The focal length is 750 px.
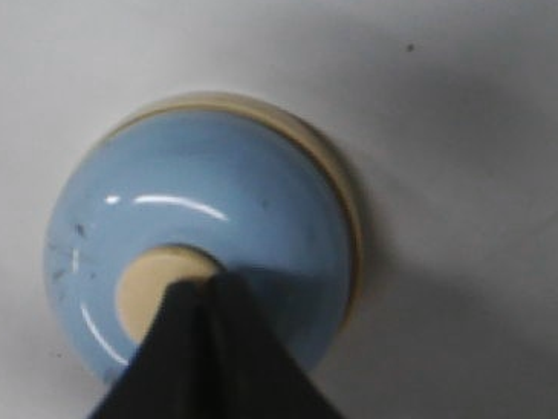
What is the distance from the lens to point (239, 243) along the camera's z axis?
0.127 metres

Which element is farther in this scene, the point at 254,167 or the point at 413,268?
the point at 413,268

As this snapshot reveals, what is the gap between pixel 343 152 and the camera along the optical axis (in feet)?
0.523

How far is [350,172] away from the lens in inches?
6.31

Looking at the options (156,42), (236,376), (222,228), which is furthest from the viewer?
(156,42)

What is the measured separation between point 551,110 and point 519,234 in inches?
1.02

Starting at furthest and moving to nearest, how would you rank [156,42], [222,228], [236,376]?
[156,42]
[222,228]
[236,376]

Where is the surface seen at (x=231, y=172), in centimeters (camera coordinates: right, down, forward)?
(-0.8, -0.6, 12.7)

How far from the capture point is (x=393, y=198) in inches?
6.35

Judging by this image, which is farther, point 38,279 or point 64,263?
point 38,279

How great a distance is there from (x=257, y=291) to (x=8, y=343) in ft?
0.248

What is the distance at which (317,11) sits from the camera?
15.3cm

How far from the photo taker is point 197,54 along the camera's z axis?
6.14 inches

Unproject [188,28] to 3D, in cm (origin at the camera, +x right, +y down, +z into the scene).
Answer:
(-1.9, -3.8, 15.5)

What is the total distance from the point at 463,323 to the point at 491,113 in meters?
0.044

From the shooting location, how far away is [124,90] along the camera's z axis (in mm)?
158

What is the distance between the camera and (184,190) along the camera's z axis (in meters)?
0.125

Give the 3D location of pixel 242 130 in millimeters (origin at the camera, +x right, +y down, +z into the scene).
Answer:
(-6, -14, 133)

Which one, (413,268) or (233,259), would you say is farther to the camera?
(413,268)

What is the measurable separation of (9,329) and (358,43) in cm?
10.1

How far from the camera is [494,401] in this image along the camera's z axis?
0.170 metres
